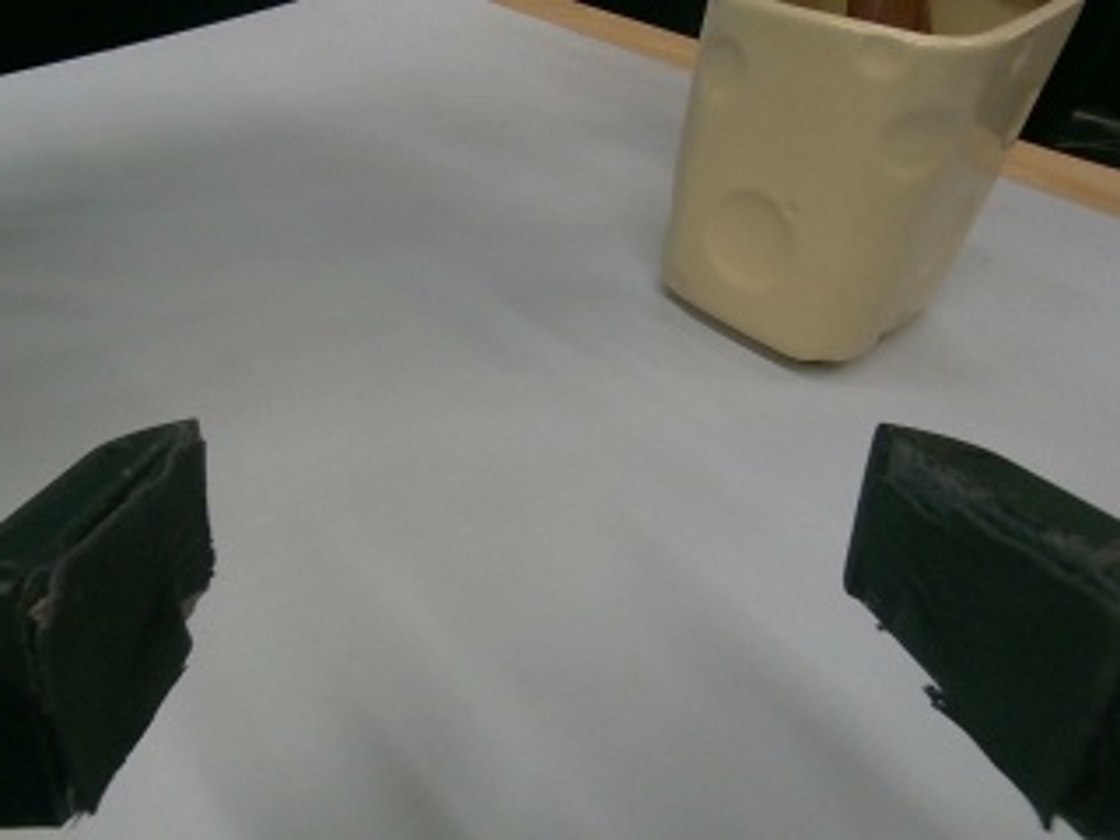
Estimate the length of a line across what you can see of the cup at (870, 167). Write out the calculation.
Real span ≈ 9.7 cm
Edges: (685, 133), (987, 190)
Span in the image = √((987 − 685)² + (190 − 133)²) = 307 px
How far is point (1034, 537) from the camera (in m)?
0.066
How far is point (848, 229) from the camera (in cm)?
21.9
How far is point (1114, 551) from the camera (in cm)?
6.2
